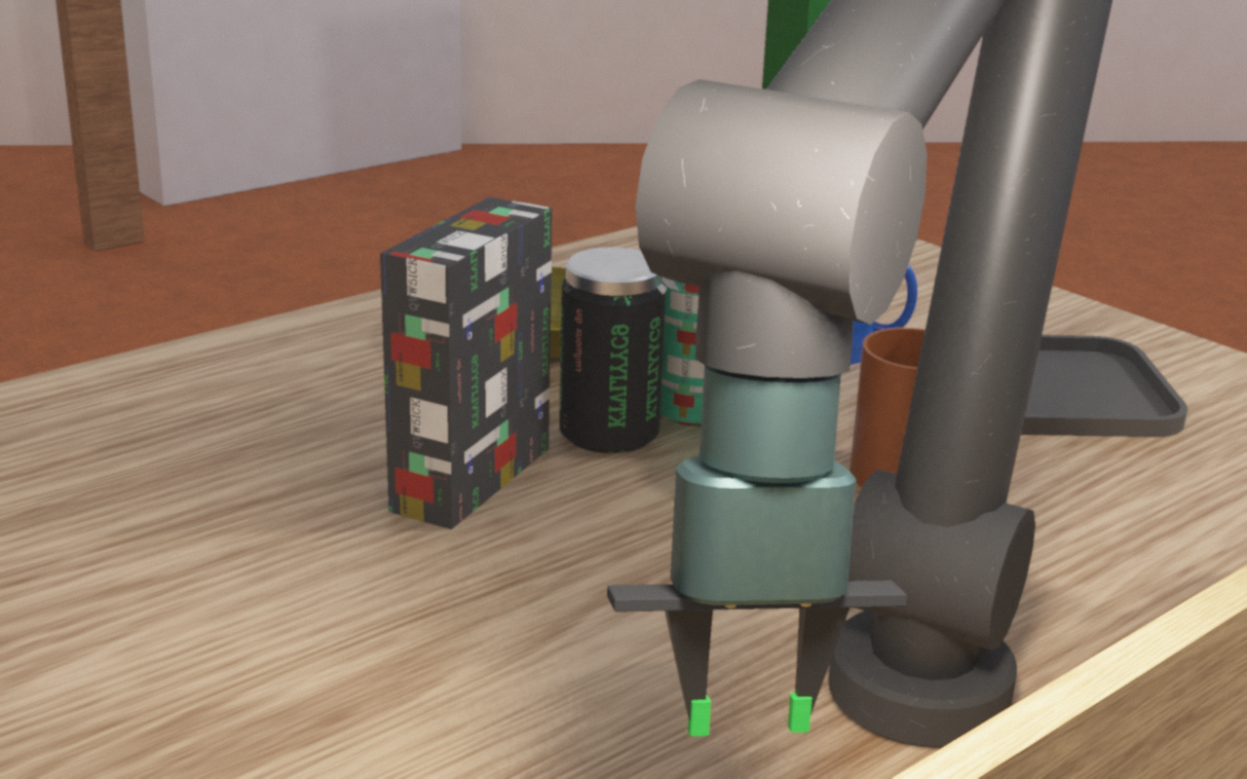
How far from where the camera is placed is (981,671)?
0.968 m

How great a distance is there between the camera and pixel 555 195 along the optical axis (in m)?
4.043

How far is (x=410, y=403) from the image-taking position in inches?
45.12

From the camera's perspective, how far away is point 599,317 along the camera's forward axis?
4.075 feet

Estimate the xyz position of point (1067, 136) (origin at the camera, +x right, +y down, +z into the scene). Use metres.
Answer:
(0.248, -0.141, 0.880)

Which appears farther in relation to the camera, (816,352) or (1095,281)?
(1095,281)

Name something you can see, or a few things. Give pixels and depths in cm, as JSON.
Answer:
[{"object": "jar", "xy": [611, 351], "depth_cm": 125.2}]

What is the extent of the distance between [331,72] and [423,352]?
10.085 feet

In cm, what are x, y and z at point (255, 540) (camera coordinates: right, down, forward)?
(-26.9, 11.1, 115.1)

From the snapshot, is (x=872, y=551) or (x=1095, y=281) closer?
(x=872, y=551)

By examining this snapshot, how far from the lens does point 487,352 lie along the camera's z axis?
1165 millimetres

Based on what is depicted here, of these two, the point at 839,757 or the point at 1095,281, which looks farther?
the point at 1095,281

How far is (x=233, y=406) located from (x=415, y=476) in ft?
0.866

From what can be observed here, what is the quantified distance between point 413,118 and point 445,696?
341.9 cm

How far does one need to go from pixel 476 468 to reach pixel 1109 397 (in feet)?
1.970

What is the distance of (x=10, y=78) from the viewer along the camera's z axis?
4217 mm

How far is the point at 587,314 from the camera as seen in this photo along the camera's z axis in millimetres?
1245

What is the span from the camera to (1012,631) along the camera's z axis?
1074mm
